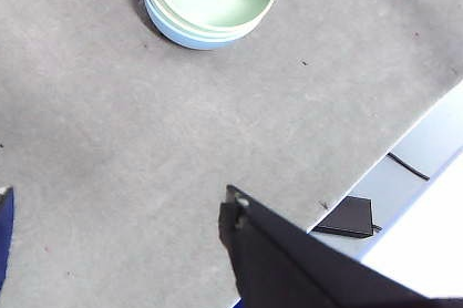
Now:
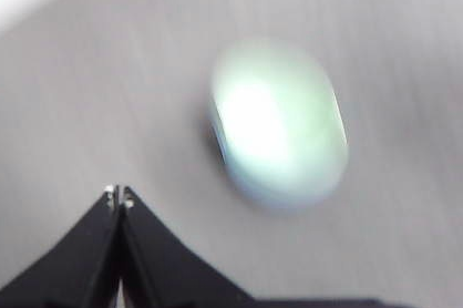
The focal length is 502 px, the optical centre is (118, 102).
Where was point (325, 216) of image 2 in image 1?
[238, 80]
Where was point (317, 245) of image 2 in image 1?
[224, 107]
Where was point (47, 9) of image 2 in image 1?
out of view
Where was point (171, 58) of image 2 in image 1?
out of view
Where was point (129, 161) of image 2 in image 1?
out of view
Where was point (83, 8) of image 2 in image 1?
out of view
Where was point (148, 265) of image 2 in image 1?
on the gripper
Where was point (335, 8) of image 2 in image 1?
out of view
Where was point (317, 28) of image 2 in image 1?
out of view
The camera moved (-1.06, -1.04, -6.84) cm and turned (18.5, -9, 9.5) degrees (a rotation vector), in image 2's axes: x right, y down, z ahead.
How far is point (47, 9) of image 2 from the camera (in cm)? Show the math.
Match in image 1: out of view, so can't triangulate
Depth ≈ 89.8 cm
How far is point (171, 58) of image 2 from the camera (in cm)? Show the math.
Match in image 1: out of view, so can't triangulate
Depth ≈ 79.0 cm
